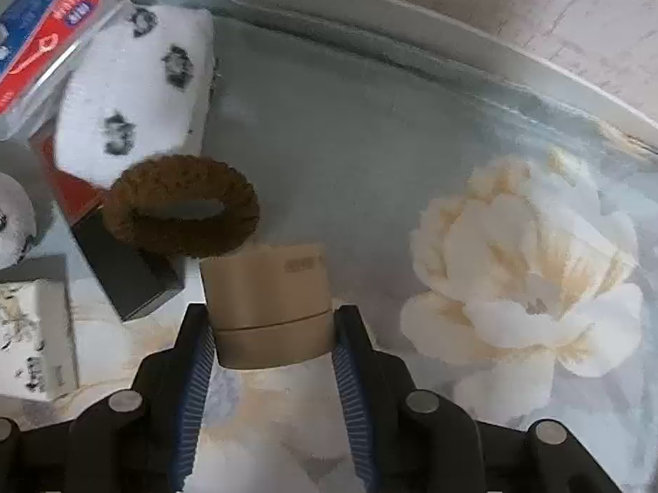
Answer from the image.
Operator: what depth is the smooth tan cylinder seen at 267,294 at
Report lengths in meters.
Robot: 0.104 meters
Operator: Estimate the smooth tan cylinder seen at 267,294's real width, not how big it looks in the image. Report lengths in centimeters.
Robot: 3.1 centimeters
